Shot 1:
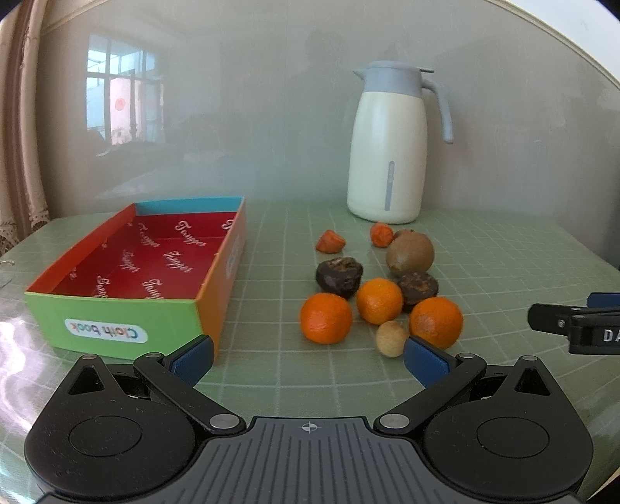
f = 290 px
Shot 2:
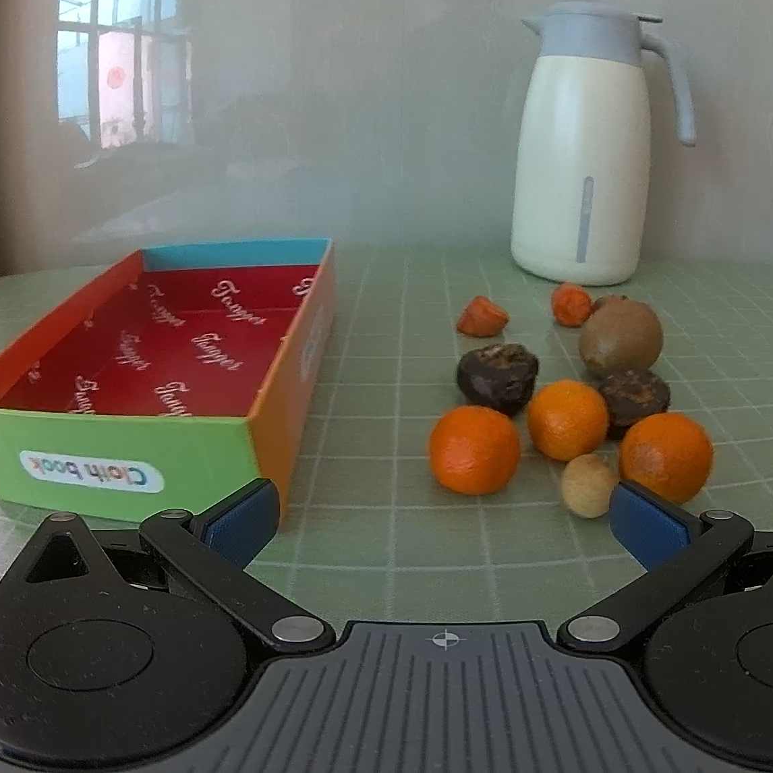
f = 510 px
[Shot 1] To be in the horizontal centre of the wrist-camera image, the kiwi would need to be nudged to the left.
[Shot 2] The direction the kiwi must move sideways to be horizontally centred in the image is left.
